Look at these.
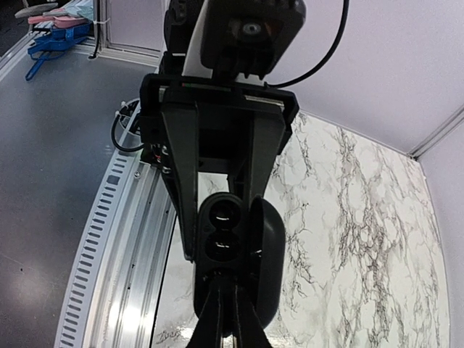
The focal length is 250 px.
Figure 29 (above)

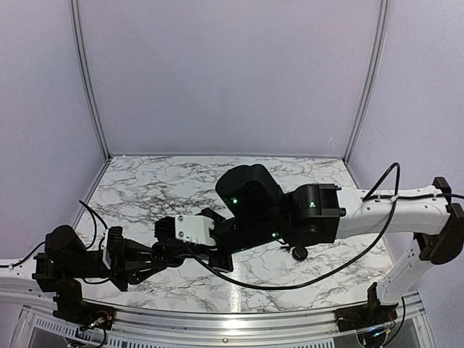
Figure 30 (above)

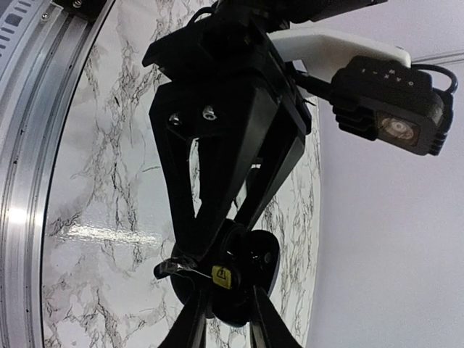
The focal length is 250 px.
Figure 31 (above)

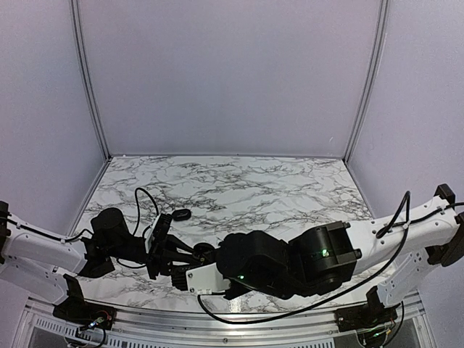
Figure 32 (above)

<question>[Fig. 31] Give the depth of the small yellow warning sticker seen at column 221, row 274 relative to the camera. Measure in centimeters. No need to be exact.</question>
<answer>10</answer>
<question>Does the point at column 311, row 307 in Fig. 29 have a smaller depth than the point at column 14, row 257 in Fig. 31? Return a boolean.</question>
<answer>False</answer>
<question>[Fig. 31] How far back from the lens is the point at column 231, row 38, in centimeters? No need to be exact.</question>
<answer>10</answer>
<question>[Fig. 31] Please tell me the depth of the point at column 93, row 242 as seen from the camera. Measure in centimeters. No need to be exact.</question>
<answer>24</answer>
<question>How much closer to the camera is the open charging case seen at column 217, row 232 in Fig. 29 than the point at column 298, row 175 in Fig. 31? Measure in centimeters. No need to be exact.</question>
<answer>52</answer>
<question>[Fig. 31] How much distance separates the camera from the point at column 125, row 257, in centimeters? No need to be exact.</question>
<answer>27</answer>
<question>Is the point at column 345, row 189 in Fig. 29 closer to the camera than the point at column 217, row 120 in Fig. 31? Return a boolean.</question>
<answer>False</answer>
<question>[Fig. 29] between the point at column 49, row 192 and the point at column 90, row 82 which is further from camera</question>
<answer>point at column 90, row 82</answer>
